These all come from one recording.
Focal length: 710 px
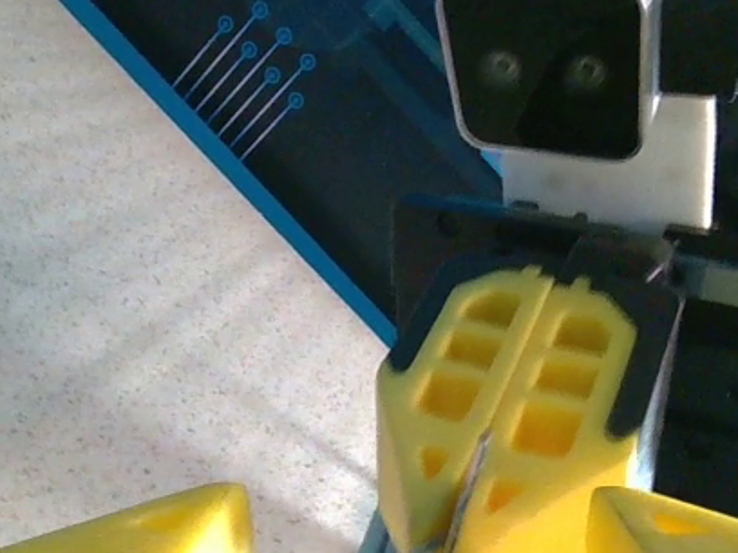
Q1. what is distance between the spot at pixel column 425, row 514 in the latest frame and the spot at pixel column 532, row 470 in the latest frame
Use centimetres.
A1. 1.9 centimetres

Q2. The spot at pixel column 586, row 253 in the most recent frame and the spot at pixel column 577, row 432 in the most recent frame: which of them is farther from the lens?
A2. the spot at pixel column 586, row 253 in the most recent frame

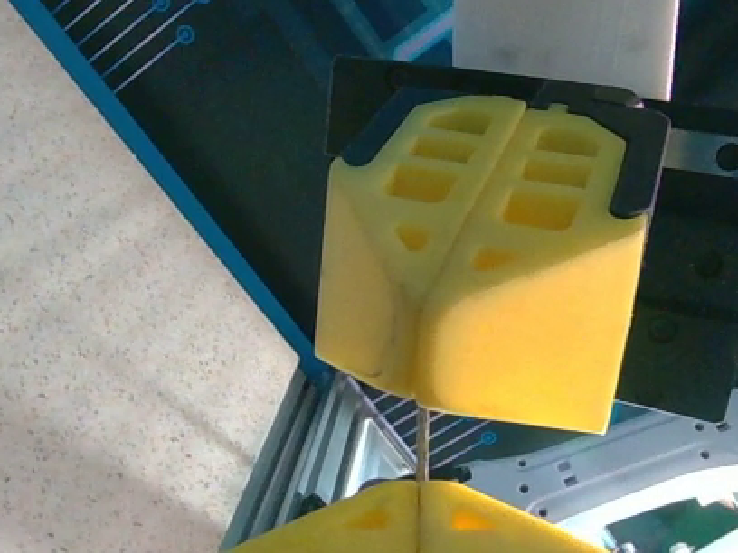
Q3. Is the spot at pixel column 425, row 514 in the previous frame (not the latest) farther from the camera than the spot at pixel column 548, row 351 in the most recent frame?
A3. yes

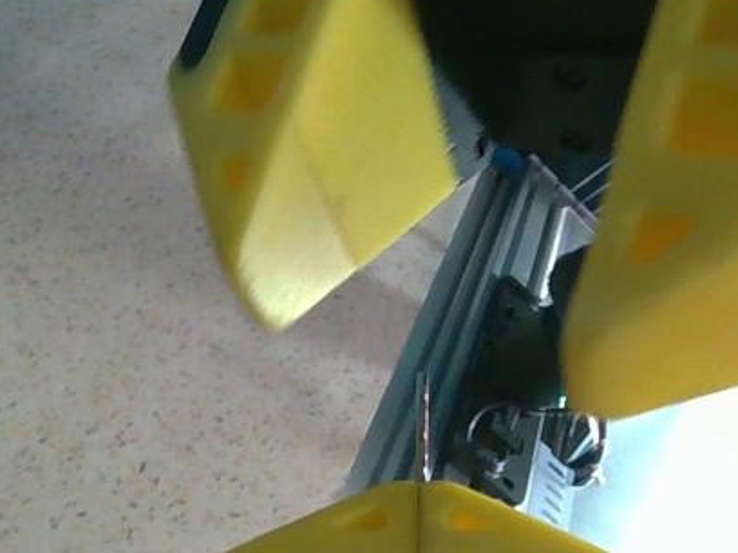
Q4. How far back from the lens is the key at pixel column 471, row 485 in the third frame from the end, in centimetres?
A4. 11.7 centimetres

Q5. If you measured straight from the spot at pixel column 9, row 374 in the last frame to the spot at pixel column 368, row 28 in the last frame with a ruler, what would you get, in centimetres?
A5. 28.1 centimetres

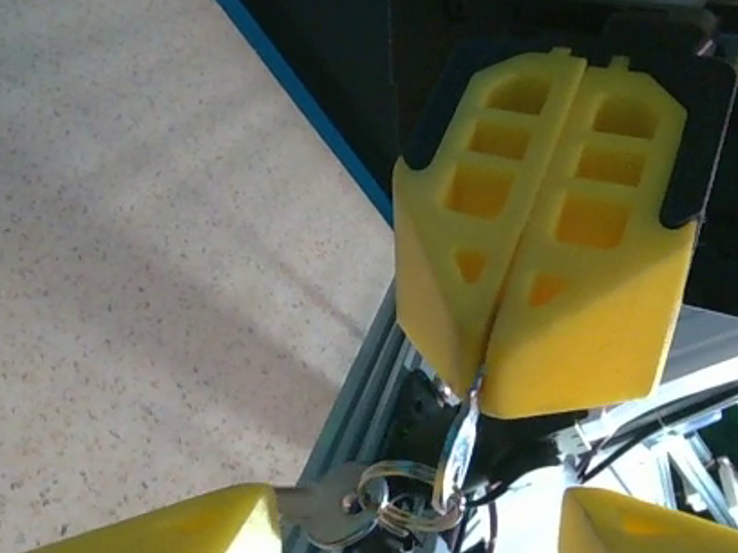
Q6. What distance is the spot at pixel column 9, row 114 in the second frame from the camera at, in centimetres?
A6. 54.2 centimetres

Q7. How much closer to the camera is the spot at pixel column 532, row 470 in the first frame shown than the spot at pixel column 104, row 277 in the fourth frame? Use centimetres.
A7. 29.3 centimetres

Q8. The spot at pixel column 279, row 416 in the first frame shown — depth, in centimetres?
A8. 56.0 centimetres

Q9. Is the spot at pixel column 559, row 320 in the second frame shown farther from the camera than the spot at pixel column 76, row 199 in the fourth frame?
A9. no

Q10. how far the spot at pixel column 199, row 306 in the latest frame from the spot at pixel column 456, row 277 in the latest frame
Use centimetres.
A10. 37.5 centimetres

